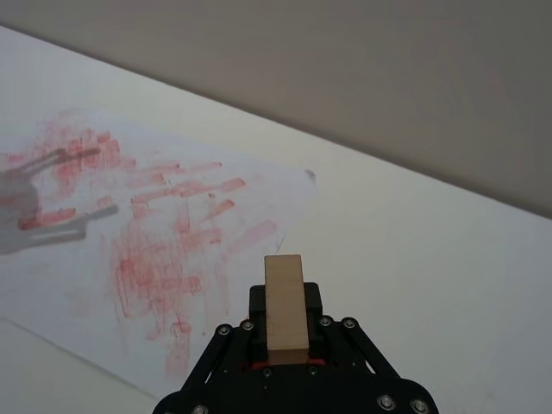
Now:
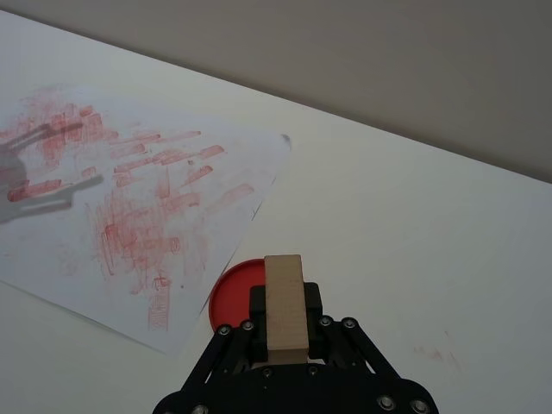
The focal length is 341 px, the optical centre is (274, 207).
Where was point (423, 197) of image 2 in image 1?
[454, 242]
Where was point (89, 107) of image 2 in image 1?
[107, 133]
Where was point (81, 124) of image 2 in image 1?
[98, 150]
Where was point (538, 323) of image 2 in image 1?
out of view
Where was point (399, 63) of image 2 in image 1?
[431, 104]
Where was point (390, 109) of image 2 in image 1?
[417, 149]
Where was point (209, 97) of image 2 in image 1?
[229, 127]
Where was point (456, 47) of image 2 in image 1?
[493, 91]
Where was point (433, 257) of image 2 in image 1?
[469, 308]
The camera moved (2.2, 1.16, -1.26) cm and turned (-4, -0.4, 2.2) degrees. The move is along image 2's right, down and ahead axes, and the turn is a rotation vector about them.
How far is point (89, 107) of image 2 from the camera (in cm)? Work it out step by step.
Match in image 1: (107, 133)
Lens distortion: small
Without the rotation = (107, 133) rotated by (4, 0.4, -2.2) degrees = (104, 115)
Parallax in x = 104 - 89 = 15 px
Pixels from centre = 104 - 274 = -170 px
Depth = (focal length · move right - pixels from centre · move ahead) / parallax = (341 · 2.2 - (-170) · (-1.26)) / 15 = (750.2 - 214.2) / 15 = 536 / 15 = 35.7 cm
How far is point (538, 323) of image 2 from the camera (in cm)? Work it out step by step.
Match in image 1: out of view, so can't triangulate
Depth ≈ 21.8 cm
